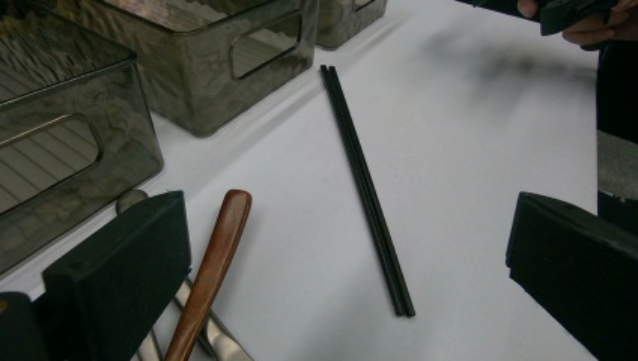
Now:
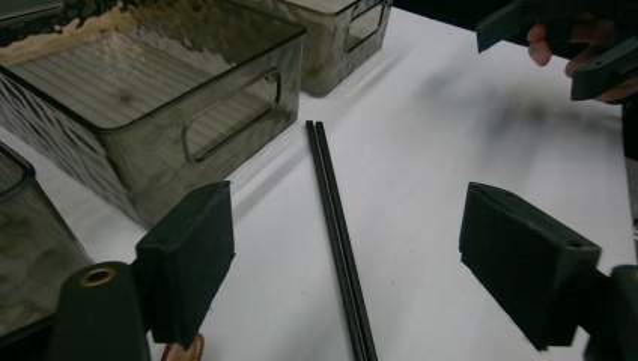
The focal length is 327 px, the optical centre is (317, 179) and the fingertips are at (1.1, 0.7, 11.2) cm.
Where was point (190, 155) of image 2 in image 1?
[234, 73]
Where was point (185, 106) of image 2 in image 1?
[234, 25]
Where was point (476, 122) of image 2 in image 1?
[472, 70]
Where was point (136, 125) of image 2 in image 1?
[198, 33]
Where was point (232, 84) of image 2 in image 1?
[267, 16]
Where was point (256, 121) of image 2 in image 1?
[282, 55]
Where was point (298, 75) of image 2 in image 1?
[315, 23]
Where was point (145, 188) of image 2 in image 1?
[200, 95]
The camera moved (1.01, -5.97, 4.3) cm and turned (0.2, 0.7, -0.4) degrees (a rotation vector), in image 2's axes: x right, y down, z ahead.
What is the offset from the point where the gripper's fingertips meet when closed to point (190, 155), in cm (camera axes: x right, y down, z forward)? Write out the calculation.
Same point in image 1: (234, 73)
Lens distortion: small
Corrected for the turn = (234, 73) rotated by (-0.2, -0.7, 0.4) degrees = (231, 73)
Parallax in y = 73 - 155 = -82 px
Pixels from centre = 73 - 179 = -106 px
Depth = (focal length * move down - pixels from centre * move ahead) / parallax = (327 * (-5.97) - (-106) * 4.3) / (-82) = (-1952.19 - (-455.8)) / (-82) = -1496.39 / (-82) = 18.2 cm
Right of the camera = (x - centre x) * depth / focal length = (190 - 317) * 18.2 / 327 = -7.1 cm
Down from the camera = (y - centre y) * depth / focal length = (155 - 179) * 18.2 / 327 = -1.3 cm
From the fingertips = (right, down, depth) - fingertips = (-7.1, -1.3, 18.2) - (1.1, 0.7, 11.2) = (-8.2, -2.0, 7.0) cm
Would closing now pinch that exact spot? no
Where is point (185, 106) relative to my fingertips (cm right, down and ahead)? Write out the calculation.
Same point in image 1: (234, 25)
Lens distortion: small
Corrected for the turn = (234, 25) rotated by (-0.2, -0.7, 0.4) degrees = (231, 25)
Parallax in y = 25 - 106 = -81 px
Pixels from centre = 25 - 179 = -154 px
Depth = (focal length * move down - pixels from centre * move ahead) / parallax = (327 * (-5.97) - (-154) * 4.3) / (-81) = (-1952.19 - (-662.2)) / (-81) = -1289.99 / (-81) = 15.9 cm
Right of the camera = (x - centre x) * depth / focal length = (185 - 317) * 15.9 / 327 = -6.4 cm
Down from the camera = (y - centre y) * depth / focal length = (106 - 179) * 15.9 / 327 = -3.5 cm
From the fingertips = (right, down, depth) - fingertips = (-6.4, -3.5, 15.9) - (1.1, 0.7, 11.2) = (-7.5, -4.2, 4.7) cm
Would closing now pinch that exact spot? no
